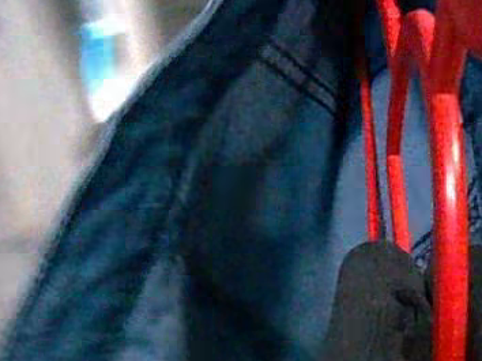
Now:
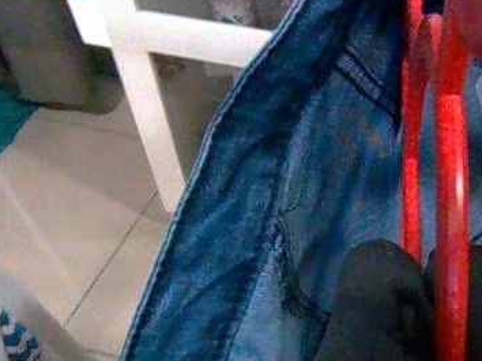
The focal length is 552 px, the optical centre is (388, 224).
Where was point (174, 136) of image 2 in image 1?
hidden
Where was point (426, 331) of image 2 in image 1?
on the gripper
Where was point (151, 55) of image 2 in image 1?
hidden
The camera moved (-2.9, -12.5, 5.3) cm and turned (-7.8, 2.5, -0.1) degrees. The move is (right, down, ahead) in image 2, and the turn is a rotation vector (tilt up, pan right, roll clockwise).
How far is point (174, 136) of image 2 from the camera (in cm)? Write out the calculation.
In image 1: hidden, so can't triangulate
Depth ~ 88.3 cm
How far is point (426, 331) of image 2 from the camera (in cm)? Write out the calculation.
In image 1: it moves with the camera, so can't triangulate
Depth ~ 6.9 cm
